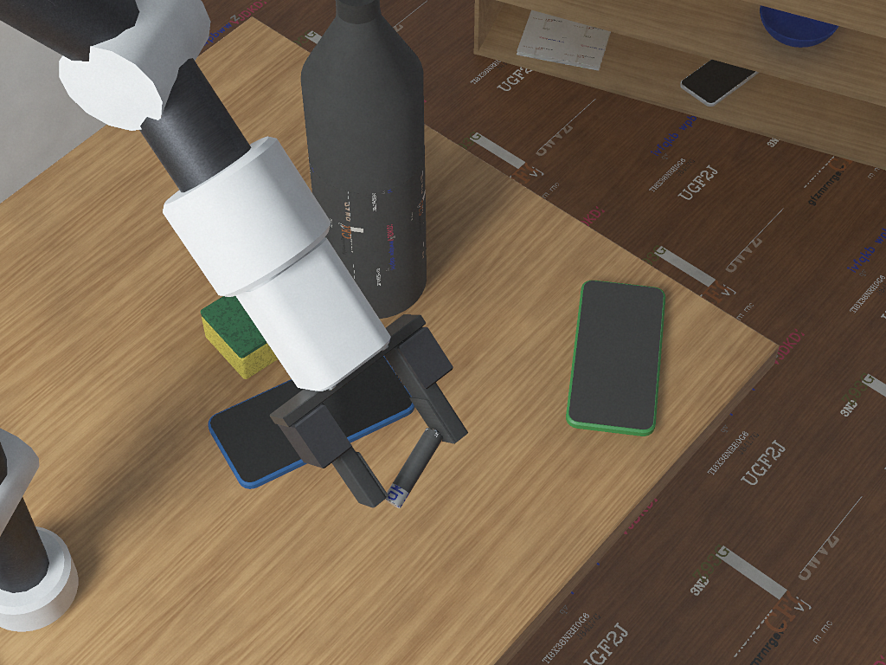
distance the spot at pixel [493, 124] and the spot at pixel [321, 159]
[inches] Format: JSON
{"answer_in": 57.5}
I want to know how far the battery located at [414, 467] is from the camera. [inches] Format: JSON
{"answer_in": 32.2}
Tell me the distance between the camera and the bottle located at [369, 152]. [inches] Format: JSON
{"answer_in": 44.2}
